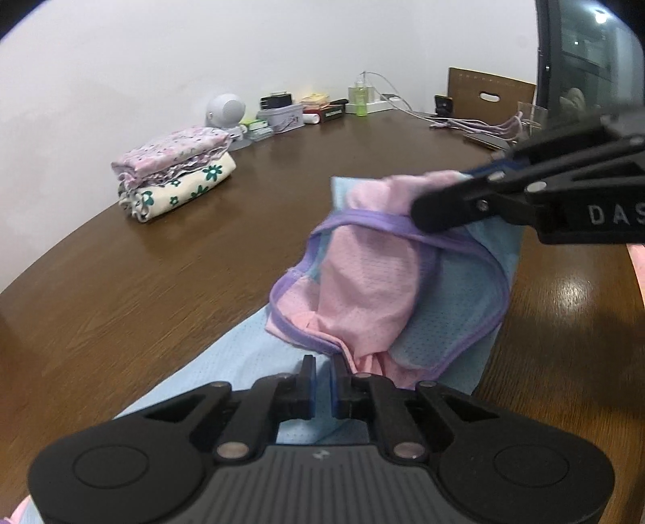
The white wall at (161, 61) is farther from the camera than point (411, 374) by 252 millimeters.
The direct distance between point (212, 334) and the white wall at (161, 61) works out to 606 millimeters.
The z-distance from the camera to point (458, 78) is 959 millimeters.
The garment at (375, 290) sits 156 millimeters from the camera.
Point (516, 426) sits 61 millimeters from the camera.
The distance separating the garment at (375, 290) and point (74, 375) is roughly 249 millimeters.
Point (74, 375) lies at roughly 181 millimeters from the camera.
